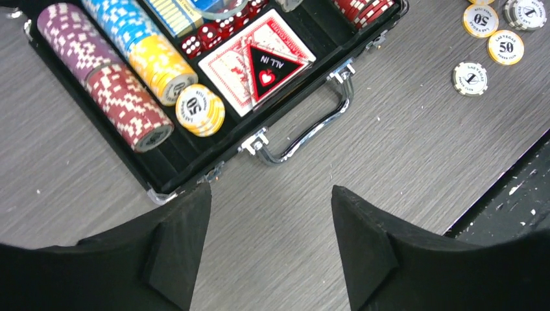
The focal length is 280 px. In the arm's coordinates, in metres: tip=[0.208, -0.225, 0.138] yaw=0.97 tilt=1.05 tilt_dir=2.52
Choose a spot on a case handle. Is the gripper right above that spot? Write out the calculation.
Case handle: at (255, 145)
Spot straight below the gripper: (264, 197)
Offset right in the picture ≈ -0.010 m
Offset up in the picture ≈ 0.044 m
Picture right, in the arm's axes = (cos(yaw), sin(yaw)) = (cos(0.97), sin(0.97)) = (0.565, 0.825)
Picture up, in the arm's axes = (-sin(yaw), cos(yaw)) = (-0.825, 0.565)
Move = offset right × picture right + offset up × picture up = -0.010 × (0.565, 0.825) + 0.044 × (-0.825, 0.565) = (-0.042, 0.017) m
Target = tip + move = (0.208, -0.225) + (-0.042, 0.017) = (0.166, -0.208) m
Length of the move = √((-0.042)² + 0.017²) = 0.045 m
Lined up (within 0.02 m)? 0.045 ≥ 0.02, so no
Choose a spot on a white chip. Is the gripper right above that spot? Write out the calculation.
White chip: at (468, 72)
Spot straight below the gripper: (264, 197)
Offset right in the picture ≈ 0.214 m
Offset up in the picture ≈ 0.131 m
Picture right, in the arm's axes = (cos(yaw), sin(yaw)) = (cos(0.97), sin(0.97)) = (0.565, 0.825)
Picture up, in the arm's axes = (-sin(yaw), cos(yaw)) = (-0.825, 0.565)
Move = offset right × picture right + offset up × picture up = 0.214 × (0.565, 0.825) + 0.131 × (-0.825, 0.565) = (0.013, 0.251) m
Target = tip + move = (0.208, -0.225) + (0.013, 0.251) = (0.221, 0.026) m
Length of the move = √(0.013² + 0.251²) = 0.251 m
Lined up (within 0.02 m)? 0.251 ≥ 0.02, so no
